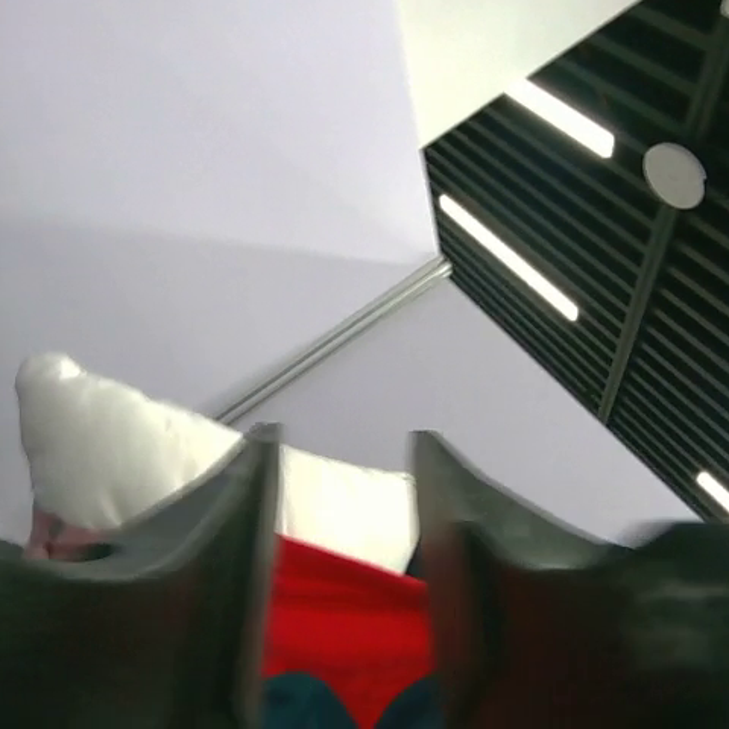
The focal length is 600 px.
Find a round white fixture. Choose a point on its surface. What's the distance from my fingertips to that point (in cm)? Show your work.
Where the fingertips would meet: at (346, 441), depth ≈ 14.9 cm
Round white fixture: at (673, 170), depth ≈ 172.2 cm
Forward = object depth - fingertip depth = 172.2 - 14.9 = 157.3 cm
Right of the fingertips ≈ 91.7 cm
Down from the fingertips ≈ -59.2 cm
Distance = √(forward² + right² + down²) = √(157.3² + 91.7² + (-59.2)²) = 191.5 cm
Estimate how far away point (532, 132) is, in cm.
225.0
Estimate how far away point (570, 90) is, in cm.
196.2
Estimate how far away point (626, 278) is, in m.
2.288
